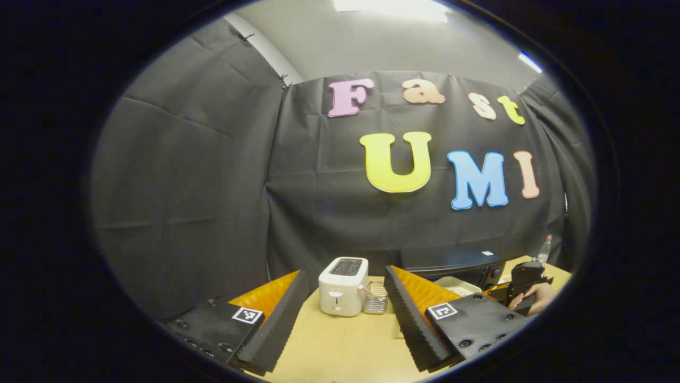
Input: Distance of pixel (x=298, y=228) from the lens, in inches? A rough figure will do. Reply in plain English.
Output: About 33 inches.
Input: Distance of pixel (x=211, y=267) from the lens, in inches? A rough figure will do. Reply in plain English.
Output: About 17 inches.
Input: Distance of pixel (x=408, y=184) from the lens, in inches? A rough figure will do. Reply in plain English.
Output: About 28 inches.
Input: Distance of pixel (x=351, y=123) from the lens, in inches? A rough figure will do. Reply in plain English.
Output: About 34 inches.
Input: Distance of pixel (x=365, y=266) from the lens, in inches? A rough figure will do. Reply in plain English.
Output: About 20 inches.
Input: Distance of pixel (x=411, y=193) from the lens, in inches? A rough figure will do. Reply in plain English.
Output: About 29 inches.
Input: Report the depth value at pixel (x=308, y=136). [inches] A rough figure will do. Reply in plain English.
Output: 36 inches from the camera.
